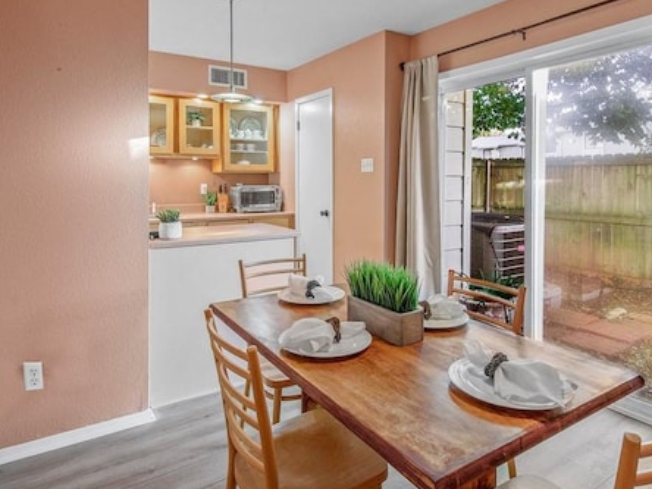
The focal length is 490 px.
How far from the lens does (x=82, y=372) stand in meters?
2.54

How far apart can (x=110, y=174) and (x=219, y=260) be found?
0.83 metres

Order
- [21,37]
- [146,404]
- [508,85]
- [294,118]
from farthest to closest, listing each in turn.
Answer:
[294,118] > [508,85] > [146,404] > [21,37]

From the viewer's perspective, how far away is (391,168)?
3.90m

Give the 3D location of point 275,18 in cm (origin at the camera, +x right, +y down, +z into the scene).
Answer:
(-37, -165, 362)

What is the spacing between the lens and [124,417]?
2.66 m

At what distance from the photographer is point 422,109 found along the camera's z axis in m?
3.70

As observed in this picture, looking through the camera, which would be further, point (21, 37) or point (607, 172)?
point (607, 172)

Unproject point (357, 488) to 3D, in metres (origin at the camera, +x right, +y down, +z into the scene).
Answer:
(0.09, 0.68, 1.36)

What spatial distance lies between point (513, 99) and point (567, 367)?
8.54 ft

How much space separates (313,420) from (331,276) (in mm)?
2892

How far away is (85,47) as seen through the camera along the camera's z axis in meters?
2.46

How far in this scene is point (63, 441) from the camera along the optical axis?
2.47 m

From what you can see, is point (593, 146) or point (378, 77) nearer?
point (593, 146)

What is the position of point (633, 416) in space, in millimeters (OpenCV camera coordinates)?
(1702, 949, 2652)

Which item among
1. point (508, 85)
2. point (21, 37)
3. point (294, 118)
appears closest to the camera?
point (21, 37)

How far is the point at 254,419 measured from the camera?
1.27 m

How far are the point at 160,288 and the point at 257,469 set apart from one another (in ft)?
5.88

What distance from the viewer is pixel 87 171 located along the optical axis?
8.19 feet

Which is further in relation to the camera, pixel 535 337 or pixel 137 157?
pixel 535 337

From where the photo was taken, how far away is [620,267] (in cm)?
282

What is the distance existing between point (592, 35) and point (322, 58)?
8.26 ft

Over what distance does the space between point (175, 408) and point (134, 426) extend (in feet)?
0.86
